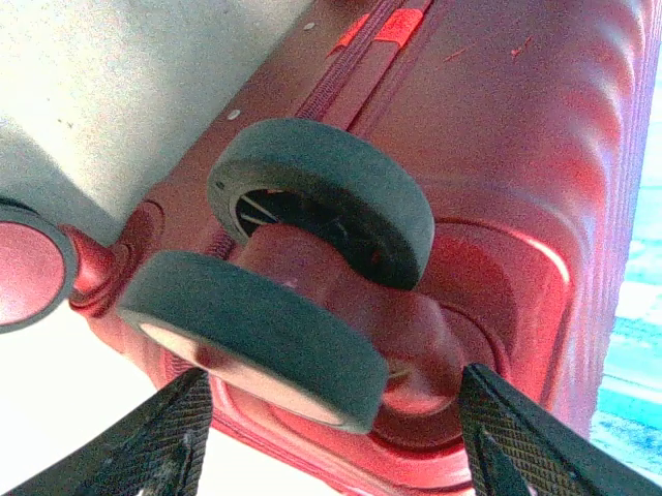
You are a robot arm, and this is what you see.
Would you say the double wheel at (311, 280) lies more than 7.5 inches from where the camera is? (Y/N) N
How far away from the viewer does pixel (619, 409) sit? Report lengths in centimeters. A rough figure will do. Approx. 78 centimeters
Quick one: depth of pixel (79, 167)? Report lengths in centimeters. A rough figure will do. Approx. 23 centimeters
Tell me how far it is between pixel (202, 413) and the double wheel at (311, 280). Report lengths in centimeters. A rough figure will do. Approx. 4 centimeters
